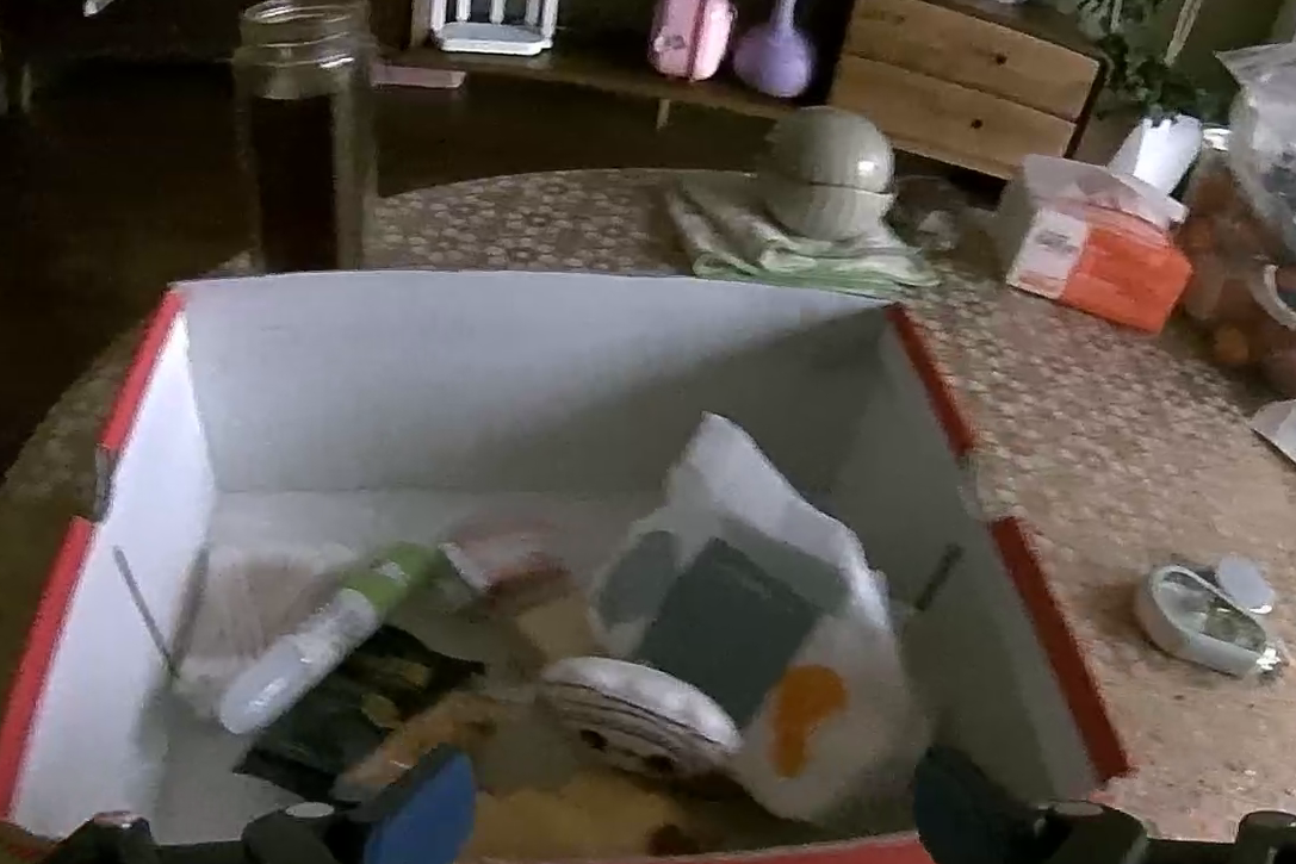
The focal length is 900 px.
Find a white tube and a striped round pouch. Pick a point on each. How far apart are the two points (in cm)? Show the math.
White tube: at (310, 650), depth ≈ 26.4 cm
Striped round pouch: at (639, 721), depth ≈ 22.9 cm
Gap across the image ≈ 10.8 cm
Depth gap = 26.4 − 22.9 = 3.5 cm
Straight-line distance = √(gap across the image² + depth gap²) = √(10.8² + 3.5²) = 11.4 cm
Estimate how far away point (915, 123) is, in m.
1.583
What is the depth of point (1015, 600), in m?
0.255
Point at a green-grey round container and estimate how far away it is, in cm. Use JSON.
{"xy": [830, 172], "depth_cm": 51.6}
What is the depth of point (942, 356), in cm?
51.6
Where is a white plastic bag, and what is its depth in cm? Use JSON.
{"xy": [788, 614], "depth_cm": 25.9}
